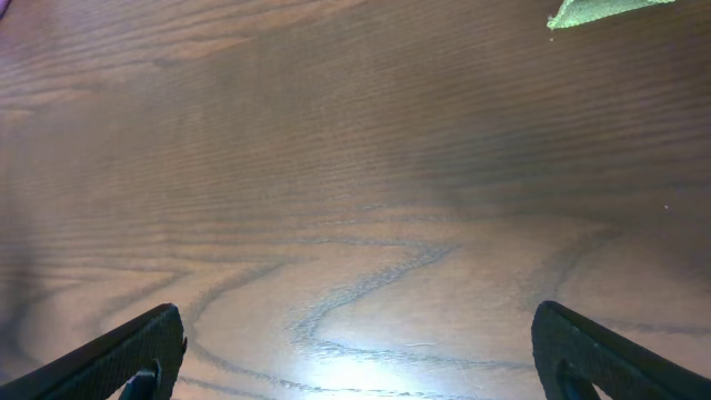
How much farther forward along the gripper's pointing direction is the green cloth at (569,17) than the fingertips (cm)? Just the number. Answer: 15.4
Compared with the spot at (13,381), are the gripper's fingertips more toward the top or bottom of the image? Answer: top
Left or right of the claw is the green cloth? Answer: right
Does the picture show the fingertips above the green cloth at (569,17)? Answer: no
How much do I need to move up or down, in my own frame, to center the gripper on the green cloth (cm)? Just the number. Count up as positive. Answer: +8.1
